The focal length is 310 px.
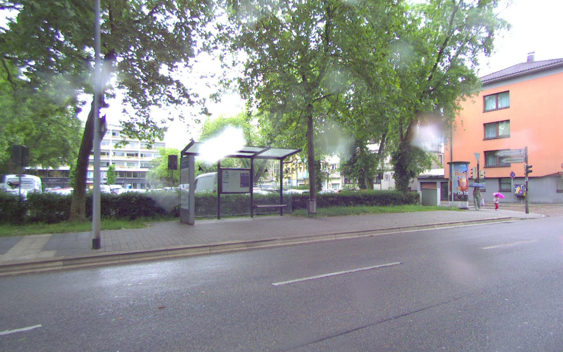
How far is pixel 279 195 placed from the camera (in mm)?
14357

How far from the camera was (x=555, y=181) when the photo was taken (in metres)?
28.9

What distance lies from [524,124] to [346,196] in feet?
74.4

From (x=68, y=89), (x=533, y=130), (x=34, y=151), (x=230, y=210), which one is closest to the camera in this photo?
(x=230, y=210)

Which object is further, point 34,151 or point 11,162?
point 34,151

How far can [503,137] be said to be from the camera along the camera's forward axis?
1223 inches

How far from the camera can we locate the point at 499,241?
852cm

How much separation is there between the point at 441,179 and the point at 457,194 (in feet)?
52.9

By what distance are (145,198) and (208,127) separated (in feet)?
98.2

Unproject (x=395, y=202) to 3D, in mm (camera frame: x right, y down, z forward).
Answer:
(7624, 1691, 21048)

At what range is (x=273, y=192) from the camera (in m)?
16.9

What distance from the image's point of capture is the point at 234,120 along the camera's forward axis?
40.1m

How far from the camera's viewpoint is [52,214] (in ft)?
36.9

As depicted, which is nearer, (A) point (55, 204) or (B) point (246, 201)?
(A) point (55, 204)

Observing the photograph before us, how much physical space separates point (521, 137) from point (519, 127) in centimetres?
90

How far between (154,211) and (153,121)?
4799 millimetres

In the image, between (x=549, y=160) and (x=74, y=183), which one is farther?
(x=549, y=160)

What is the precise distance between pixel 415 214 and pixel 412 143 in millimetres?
7865

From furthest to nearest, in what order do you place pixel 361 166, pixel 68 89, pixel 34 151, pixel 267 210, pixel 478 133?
pixel 34 151 → pixel 478 133 → pixel 361 166 → pixel 68 89 → pixel 267 210

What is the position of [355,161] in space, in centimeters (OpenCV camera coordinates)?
(604, -118, 2558)

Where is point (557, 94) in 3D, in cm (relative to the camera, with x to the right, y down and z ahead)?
(2424, -688, 2774)

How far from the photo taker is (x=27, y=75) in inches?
330

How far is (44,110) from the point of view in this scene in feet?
68.5
